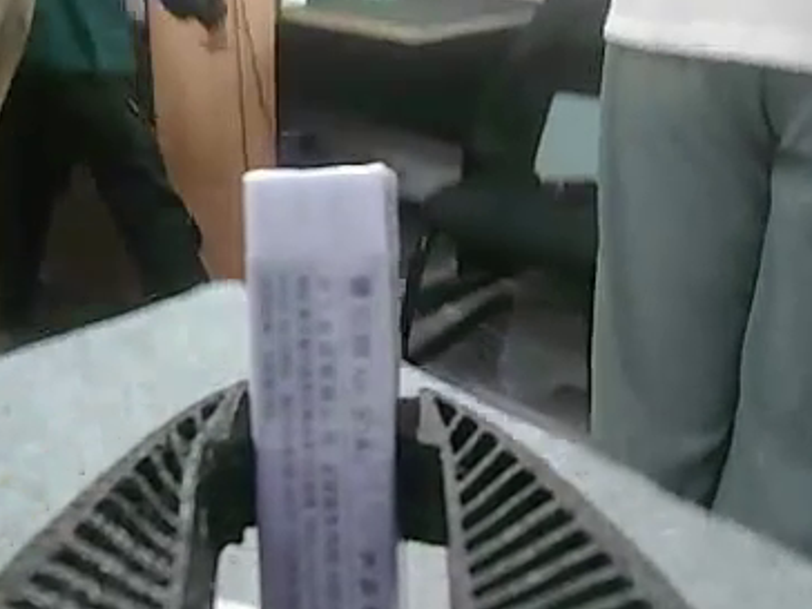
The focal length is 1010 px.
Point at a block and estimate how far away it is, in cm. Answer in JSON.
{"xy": [326, 554], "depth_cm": 12.1}
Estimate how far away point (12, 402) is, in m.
0.614
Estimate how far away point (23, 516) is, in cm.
51.9
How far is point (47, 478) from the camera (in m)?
0.549
